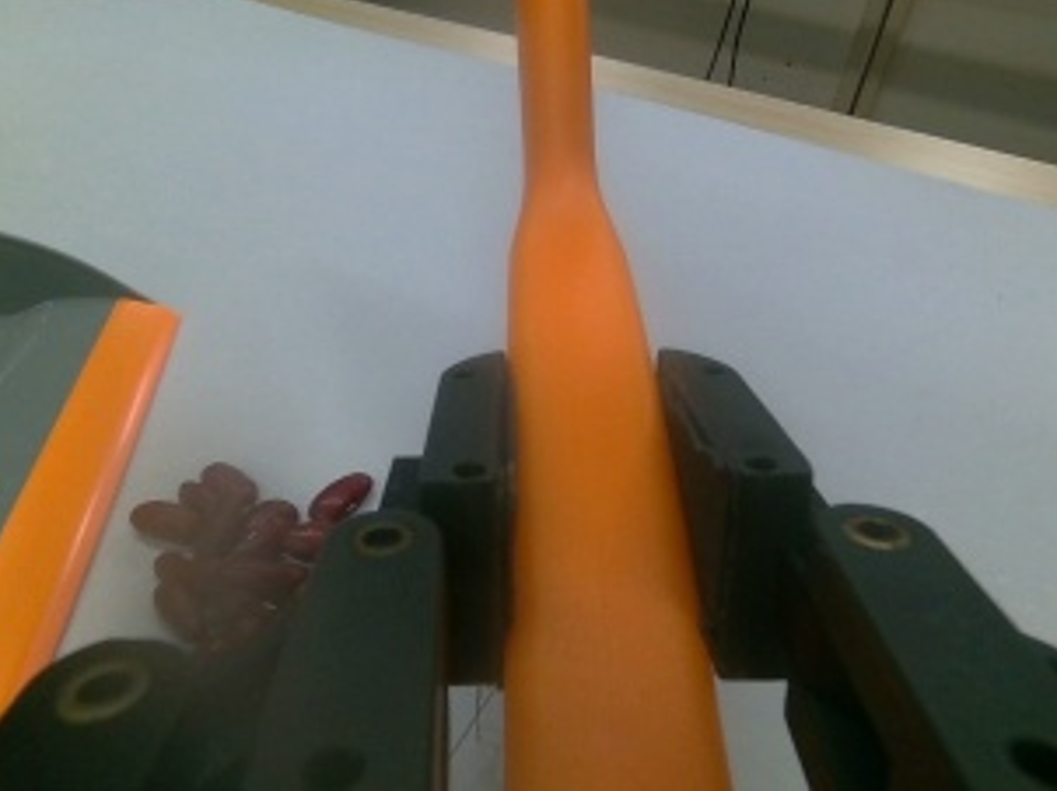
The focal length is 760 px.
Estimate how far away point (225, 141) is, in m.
0.308
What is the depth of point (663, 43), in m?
1.372
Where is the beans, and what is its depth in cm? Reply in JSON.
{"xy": [236, 537], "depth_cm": 16.4}
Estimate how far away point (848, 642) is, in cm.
6.0
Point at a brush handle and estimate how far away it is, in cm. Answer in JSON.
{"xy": [579, 477], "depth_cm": 8.8}
